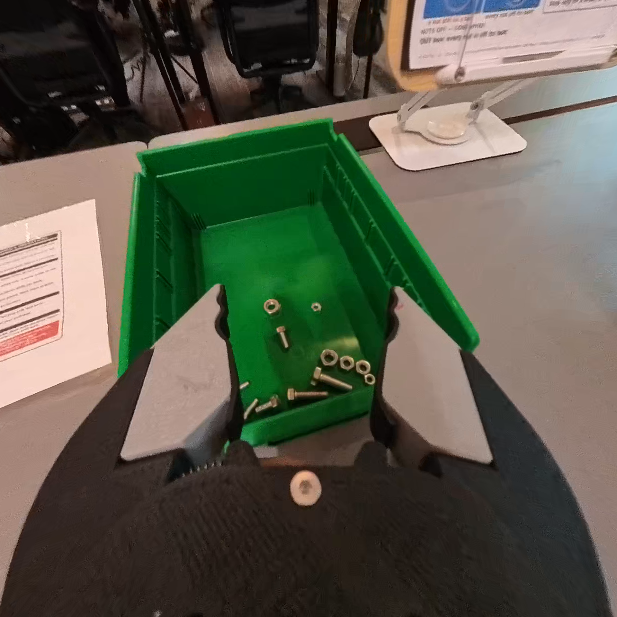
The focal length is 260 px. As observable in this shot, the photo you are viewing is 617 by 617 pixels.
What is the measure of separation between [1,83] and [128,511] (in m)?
2.550

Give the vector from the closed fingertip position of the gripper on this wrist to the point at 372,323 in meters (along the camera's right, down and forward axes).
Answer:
(0.068, 0.030, 0.121)

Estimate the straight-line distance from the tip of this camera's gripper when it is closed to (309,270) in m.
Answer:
0.160

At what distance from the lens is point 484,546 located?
0.043 metres

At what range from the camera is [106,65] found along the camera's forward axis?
140.3 cm

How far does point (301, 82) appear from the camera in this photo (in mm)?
2273

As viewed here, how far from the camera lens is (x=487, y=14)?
0.262 m

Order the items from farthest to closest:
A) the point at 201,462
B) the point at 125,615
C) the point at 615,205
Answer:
the point at 615,205 > the point at 201,462 > the point at 125,615

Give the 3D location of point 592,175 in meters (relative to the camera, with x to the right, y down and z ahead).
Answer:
(0.422, -0.197, 0.385)

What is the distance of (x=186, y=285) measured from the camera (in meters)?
0.275

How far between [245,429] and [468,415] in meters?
0.155

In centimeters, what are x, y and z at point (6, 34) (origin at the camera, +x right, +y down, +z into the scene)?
(-138.1, -125.0, 118.3)

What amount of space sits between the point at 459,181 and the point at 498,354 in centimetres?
27.2

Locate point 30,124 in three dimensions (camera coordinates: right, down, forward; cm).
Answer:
(-183.6, -121.2, 170.9)

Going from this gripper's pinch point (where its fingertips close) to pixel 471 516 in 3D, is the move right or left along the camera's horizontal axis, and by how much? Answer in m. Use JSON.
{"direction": "right", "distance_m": 0.030}

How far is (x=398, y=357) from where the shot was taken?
3.34 inches

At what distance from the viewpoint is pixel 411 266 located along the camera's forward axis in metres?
0.203

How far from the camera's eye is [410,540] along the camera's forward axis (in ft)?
0.142

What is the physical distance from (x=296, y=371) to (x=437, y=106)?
573mm

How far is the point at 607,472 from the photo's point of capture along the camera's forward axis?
0.207 metres

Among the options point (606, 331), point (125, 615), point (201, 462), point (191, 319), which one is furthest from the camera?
point (606, 331)

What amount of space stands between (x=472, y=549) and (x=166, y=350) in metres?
0.091

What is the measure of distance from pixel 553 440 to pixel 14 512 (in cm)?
44.3

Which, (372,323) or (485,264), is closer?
(372,323)

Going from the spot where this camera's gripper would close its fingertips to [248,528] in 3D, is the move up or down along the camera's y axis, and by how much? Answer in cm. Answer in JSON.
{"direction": "down", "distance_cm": 5.3}

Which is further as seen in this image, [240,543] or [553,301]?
[553,301]
